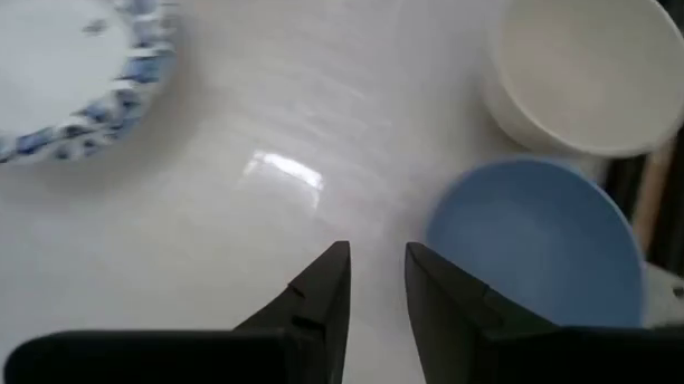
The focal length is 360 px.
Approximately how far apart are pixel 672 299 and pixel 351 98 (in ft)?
0.958

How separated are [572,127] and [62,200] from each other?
0.396 metres

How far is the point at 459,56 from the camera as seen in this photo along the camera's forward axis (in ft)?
1.055

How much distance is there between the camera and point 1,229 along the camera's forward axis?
0.260m

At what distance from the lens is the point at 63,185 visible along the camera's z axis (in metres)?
0.271

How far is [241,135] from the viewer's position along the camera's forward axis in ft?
0.951

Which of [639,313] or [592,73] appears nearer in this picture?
[639,313]

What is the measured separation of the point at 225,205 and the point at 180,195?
3.5 centimetres

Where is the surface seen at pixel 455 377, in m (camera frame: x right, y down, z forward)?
(0.022, 0.036, 0.068)

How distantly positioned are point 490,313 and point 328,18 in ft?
1.031

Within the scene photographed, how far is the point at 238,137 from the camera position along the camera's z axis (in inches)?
11.39

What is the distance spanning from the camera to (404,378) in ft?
0.838

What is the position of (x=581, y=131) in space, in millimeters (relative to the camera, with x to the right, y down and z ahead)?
(184, -47, 276)

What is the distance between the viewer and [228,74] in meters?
0.301

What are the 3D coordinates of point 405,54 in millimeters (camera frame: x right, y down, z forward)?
(56, -121, 318)

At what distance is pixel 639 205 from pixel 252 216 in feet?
1.018

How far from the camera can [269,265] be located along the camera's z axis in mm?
268

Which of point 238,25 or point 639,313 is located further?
point 238,25

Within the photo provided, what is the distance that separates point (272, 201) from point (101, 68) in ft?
0.552

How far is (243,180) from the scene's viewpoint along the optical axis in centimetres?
28.2
